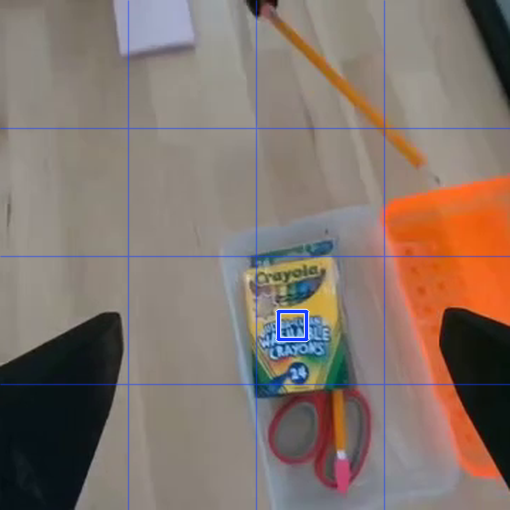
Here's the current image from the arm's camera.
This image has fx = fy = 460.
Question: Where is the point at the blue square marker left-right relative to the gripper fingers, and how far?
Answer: Right 1.0 in.

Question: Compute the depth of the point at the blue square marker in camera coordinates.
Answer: 13.4 in.

